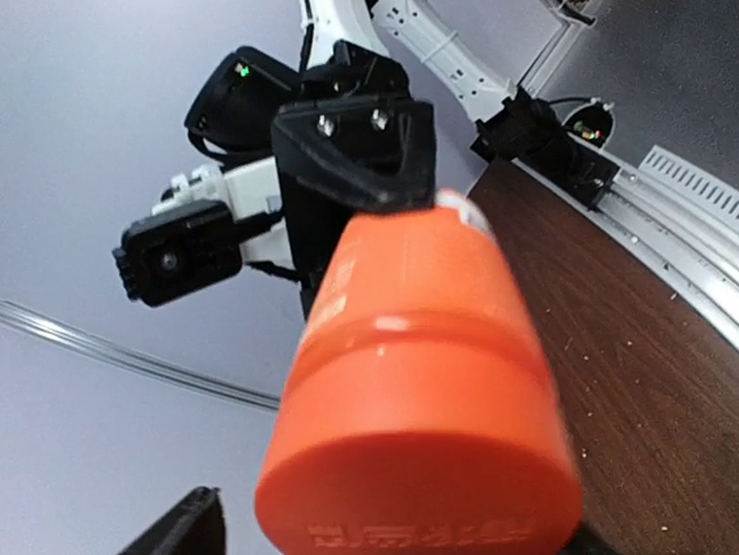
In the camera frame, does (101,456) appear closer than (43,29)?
No

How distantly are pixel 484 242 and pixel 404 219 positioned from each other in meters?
0.02

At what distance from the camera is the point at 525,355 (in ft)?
0.20

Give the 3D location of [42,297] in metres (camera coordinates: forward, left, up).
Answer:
(0.724, 0.663, -0.037)

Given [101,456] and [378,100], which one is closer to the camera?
[378,100]

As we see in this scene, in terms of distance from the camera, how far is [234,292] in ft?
2.71

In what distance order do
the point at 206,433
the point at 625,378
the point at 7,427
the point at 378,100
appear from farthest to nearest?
the point at 206,433, the point at 7,427, the point at 625,378, the point at 378,100

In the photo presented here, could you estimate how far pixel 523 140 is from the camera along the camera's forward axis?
49.9 centimetres

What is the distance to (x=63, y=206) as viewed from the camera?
0.64 m

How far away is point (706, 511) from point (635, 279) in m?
0.26

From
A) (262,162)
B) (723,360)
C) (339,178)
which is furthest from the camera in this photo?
(723,360)

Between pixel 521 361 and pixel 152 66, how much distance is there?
27.56 inches

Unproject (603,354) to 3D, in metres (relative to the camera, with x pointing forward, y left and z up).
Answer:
(0.428, -0.255, -0.082)

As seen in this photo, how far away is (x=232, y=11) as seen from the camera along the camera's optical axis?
1.802ft

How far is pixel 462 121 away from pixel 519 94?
0.27 metres

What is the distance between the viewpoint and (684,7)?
445mm

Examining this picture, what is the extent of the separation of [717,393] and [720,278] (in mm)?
112

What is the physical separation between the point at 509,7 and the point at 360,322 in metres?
0.77

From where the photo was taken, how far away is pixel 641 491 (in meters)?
0.33

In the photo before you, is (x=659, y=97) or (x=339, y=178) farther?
(x=659, y=97)

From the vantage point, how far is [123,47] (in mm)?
534

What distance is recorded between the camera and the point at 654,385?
1.195 feet

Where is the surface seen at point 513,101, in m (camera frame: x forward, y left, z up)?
(0.469, -0.168, 0.206)
